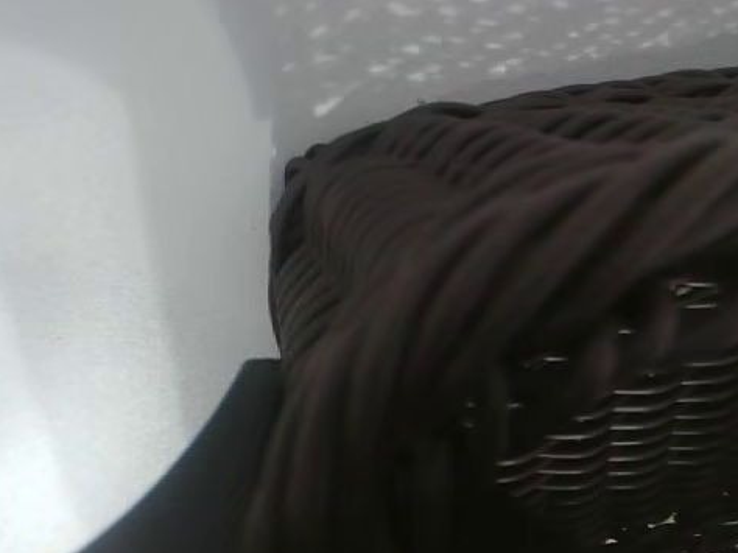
distance from camera to the point at 229,156 (centimeters) = 18
the point at 77,94 depth estimate (centimeters) = 16
spatial distance the point at 466,95 to the point at 229,156 (centimeters) = 6
the point at 131,126 depth estimate (centimeters) = 16
depth reading for the point at 80,496 (centimeters) = 19
the point at 80,496 / the point at 685,449 distance (centimeters) = 17
closest to lens, the point at 466,95 or the point at 685,449 = point at 466,95
the point at 316,103 depth (from camera) (centimeters) = 18
